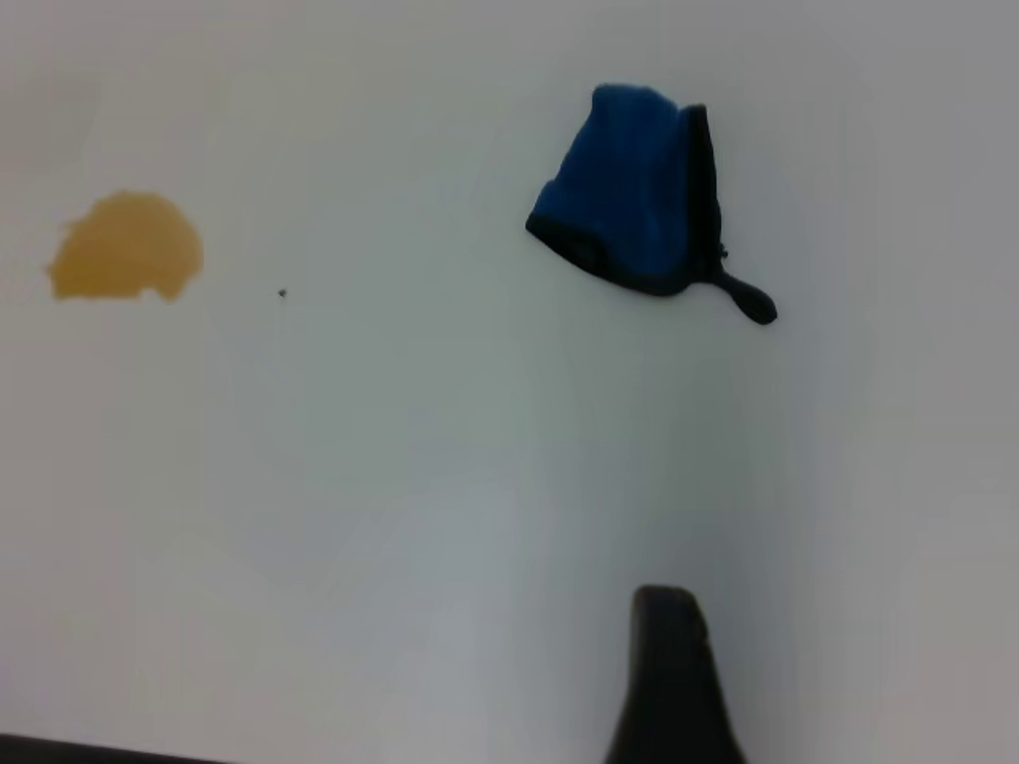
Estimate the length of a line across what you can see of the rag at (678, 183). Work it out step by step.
True size ~ 11.4 cm
Opposite edges: (643, 294), (703, 105)
Size in the image = sqrt((703 - 643)**2 + (294 - 105)**2) = 198 px
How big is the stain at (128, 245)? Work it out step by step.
True size ~ 8.2 cm
Opposite edges: (58, 245), (203, 245)
Size in the image = 203 - 58 = 145 px
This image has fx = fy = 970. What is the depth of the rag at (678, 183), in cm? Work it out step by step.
Distance = focal length * true size / size in the image = 970 * 11.4 / 198 = 55.8 cm
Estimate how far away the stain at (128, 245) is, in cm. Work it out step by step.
Distance = focal length * true size / size in the image = 970 * 8.2 / 145 = 54.9 cm
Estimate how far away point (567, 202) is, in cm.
53.0
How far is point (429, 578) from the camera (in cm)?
49.2
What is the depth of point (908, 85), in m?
0.56
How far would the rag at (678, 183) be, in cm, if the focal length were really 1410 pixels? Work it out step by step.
Distance = focal length * true size / size in the image = 1410 * 11.4 / 198 = 81.2 cm
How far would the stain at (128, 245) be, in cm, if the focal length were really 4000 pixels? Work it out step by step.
Distance = focal length * true size / size in the image = 4000 * 8.2 / 145 = 226.2 cm
